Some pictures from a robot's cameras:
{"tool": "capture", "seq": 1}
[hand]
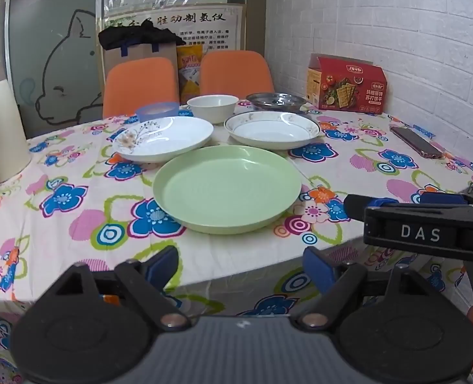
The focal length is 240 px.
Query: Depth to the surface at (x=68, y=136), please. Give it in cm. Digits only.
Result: 51.7
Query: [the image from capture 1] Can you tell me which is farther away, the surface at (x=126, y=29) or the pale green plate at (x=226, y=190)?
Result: surface at (x=126, y=29)
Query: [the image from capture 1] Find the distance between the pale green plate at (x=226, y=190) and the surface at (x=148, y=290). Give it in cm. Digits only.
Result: 23.5
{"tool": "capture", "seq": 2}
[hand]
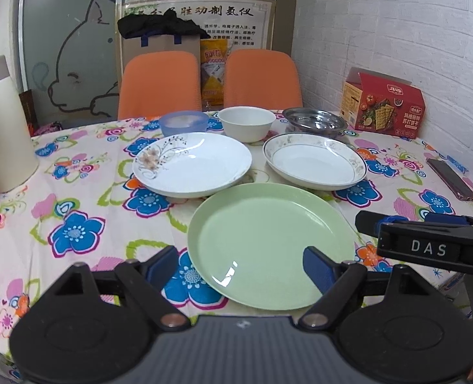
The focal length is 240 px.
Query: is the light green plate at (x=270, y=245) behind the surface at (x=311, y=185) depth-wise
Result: no
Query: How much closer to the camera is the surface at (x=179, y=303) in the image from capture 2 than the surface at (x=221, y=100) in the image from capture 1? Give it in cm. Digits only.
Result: 35.3
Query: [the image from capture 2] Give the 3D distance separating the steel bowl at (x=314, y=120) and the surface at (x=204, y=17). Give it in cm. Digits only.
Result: 113.1
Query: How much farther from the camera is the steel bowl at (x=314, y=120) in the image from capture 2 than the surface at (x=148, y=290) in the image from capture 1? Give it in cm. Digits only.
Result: 44.6
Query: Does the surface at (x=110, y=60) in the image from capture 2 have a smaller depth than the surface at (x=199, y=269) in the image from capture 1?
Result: no
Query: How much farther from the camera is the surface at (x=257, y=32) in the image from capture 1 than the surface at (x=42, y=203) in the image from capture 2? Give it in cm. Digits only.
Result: 106.1
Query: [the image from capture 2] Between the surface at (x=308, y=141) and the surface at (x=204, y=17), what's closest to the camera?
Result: surface at (x=308, y=141)
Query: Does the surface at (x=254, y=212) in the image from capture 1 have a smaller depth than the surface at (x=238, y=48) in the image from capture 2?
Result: yes
